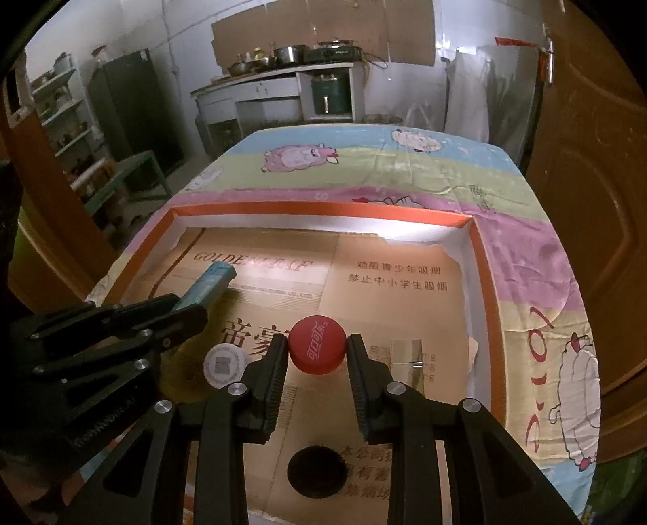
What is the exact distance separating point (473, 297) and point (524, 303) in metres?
0.060

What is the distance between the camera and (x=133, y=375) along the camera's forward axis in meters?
0.069

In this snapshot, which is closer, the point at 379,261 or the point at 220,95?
the point at 379,261

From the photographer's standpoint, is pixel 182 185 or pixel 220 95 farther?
pixel 182 185

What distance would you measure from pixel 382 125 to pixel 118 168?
157.8 centimetres

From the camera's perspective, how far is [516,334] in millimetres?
136

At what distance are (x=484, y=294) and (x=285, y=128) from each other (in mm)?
499

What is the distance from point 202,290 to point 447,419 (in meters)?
0.154

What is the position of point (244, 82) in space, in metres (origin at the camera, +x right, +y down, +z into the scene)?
(-0.482, -1.262, 1.211)

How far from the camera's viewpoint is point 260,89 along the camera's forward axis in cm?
123.6

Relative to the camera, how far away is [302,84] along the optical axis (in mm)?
1192

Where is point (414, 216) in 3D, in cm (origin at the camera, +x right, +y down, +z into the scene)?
(7.5, -4.7, 18.3)

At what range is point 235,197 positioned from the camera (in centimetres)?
28.9

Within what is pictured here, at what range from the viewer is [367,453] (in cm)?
10.8

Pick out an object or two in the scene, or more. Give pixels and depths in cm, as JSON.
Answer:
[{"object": "white cap", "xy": [225, 366], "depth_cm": 13.4}, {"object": "black cap", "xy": [318, 471], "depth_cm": 9.7}, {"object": "red bottle cap", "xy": [318, 349], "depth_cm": 11.5}]

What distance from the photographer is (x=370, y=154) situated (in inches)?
12.67

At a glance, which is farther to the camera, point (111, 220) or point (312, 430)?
point (111, 220)

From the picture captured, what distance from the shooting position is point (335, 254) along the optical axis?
0.199m
